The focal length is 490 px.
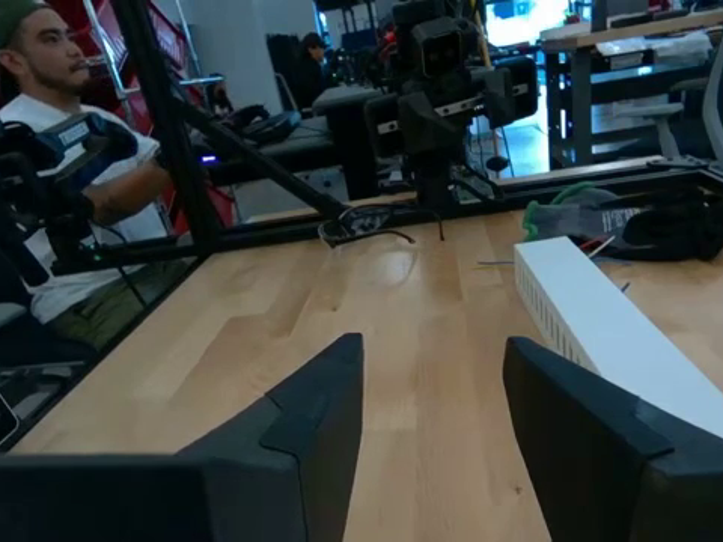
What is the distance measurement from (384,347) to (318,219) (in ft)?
1.214

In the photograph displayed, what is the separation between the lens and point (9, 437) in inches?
15.82

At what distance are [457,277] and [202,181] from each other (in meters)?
0.404

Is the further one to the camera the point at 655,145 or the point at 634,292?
the point at 655,145

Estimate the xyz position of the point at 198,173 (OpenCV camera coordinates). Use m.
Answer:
(-0.235, -0.140, 0.723)

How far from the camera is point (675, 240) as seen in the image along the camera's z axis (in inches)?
19.69

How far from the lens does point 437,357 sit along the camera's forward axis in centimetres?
43.4

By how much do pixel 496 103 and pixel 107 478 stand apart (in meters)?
0.532

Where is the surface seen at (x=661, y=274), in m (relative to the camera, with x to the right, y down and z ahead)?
(0.322, 0.004, 0.502)

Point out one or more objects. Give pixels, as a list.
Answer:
- seated person [50,57]

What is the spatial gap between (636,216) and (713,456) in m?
0.556

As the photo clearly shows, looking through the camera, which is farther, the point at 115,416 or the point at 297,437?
the point at 115,416

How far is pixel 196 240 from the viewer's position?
2.524 feet

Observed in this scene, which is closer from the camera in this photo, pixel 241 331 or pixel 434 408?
pixel 434 408

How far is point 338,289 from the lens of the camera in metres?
0.596

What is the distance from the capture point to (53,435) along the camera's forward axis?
1.332 feet

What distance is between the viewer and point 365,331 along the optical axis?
0.490m

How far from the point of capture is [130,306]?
646 mm
